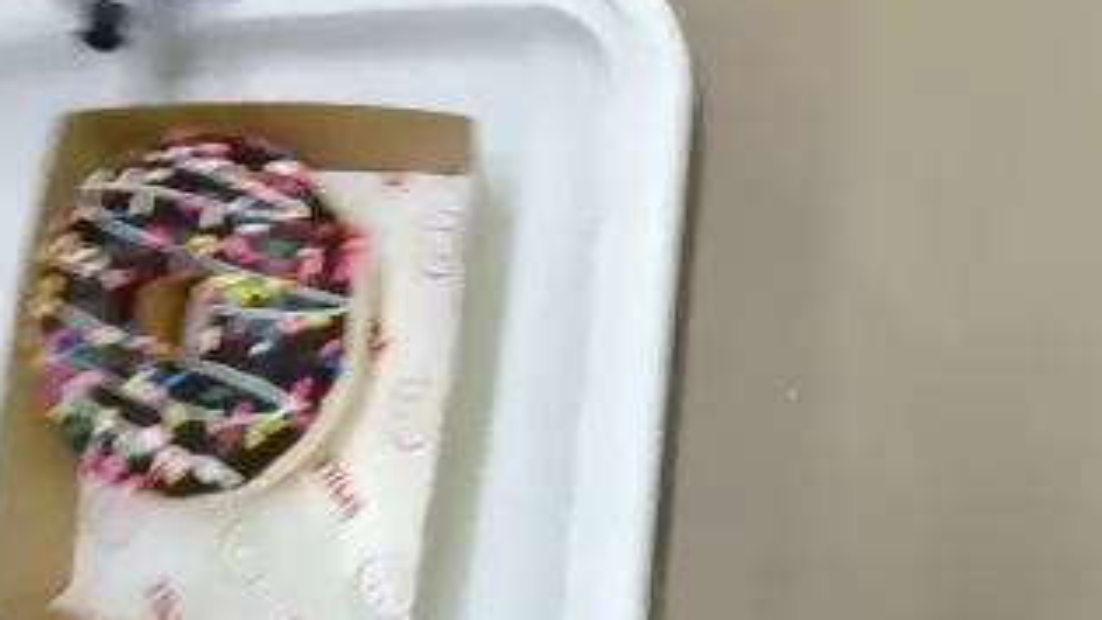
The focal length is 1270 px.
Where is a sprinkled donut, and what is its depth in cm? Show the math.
Position in the image: (218, 218)
Opposite edges: (199, 134), (199, 492)
Size in pixels = 492 − 134 = 358 px
Actual size ≈ 9.0 cm
Distance from the camera = focal length × actual size ÷ size in pixels = 1270 × 9.0 ÷ 358 = 31.9 cm
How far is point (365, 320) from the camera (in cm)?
31.2
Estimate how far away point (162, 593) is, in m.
0.330
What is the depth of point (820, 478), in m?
0.303
